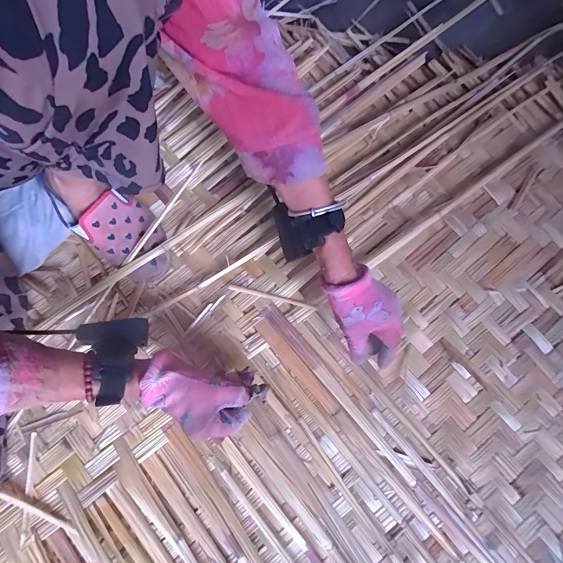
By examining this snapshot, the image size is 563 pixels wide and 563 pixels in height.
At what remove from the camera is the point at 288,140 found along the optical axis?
0.315 meters

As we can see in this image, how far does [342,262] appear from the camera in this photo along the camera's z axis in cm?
35.8

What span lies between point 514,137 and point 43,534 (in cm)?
89.9

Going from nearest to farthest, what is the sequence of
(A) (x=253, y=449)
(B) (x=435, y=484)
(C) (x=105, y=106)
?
(C) (x=105, y=106) < (A) (x=253, y=449) < (B) (x=435, y=484)

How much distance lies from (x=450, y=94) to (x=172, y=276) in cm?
55.6

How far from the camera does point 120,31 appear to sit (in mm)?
150

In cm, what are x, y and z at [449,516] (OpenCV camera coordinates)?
(21.0, 29.7, 41.9)

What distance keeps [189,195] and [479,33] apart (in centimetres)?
65.8

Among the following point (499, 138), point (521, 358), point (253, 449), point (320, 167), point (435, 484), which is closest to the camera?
point (320, 167)

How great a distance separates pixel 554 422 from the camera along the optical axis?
1.548ft

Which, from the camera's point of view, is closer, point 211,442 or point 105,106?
point 105,106

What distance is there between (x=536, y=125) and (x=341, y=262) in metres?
0.502

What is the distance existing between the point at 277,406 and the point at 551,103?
2.246ft

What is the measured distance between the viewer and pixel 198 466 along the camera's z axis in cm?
40.5

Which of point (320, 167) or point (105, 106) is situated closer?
point (105, 106)

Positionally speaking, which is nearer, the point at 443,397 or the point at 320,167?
the point at 320,167

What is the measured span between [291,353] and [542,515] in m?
0.383

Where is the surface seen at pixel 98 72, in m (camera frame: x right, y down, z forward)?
(-0.086, -0.097, 0.156)

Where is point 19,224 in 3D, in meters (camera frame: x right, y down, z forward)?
(-0.350, -0.074, 0.429)

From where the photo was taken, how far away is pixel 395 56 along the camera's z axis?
611 mm

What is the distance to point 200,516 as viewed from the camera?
15.57 inches

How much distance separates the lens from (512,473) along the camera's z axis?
449mm

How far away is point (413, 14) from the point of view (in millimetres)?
680
